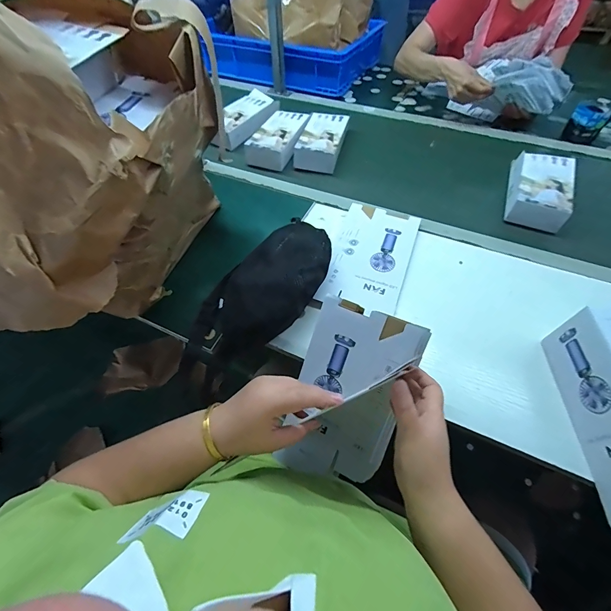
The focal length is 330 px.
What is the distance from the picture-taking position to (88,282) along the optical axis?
415mm

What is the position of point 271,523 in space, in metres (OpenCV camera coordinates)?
(-0.032, 0.202, 0.308)

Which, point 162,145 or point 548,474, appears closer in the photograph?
point 162,145

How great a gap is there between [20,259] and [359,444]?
19.00 inches

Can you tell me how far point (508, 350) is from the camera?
507 millimetres

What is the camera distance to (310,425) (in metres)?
0.371

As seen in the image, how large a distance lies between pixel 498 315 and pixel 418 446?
31.6 centimetres

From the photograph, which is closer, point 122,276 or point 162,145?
point 162,145

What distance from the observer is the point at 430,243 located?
25.03 inches

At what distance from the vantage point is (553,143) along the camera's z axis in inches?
32.49

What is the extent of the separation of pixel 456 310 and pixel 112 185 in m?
0.519

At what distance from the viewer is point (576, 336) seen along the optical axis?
446mm

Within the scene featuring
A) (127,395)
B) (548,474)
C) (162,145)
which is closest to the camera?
(162,145)

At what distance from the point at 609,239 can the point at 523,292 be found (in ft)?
1.510

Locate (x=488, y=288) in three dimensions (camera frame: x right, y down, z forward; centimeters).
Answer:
(31.7, -2.9, 57.6)

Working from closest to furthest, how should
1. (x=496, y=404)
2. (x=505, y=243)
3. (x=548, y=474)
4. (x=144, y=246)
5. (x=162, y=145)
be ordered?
1. (x=162, y=145)
2. (x=496, y=404)
3. (x=144, y=246)
4. (x=505, y=243)
5. (x=548, y=474)

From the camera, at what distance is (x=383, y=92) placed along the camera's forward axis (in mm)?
1058

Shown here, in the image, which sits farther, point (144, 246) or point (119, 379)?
point (119, 379)

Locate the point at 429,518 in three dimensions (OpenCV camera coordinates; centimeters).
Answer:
(11.5, 19.8, 30.9)

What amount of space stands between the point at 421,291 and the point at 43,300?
535 millimetres

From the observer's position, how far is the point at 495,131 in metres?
0.862

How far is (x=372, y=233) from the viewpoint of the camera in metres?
0.649

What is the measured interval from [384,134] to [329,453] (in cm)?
76.2
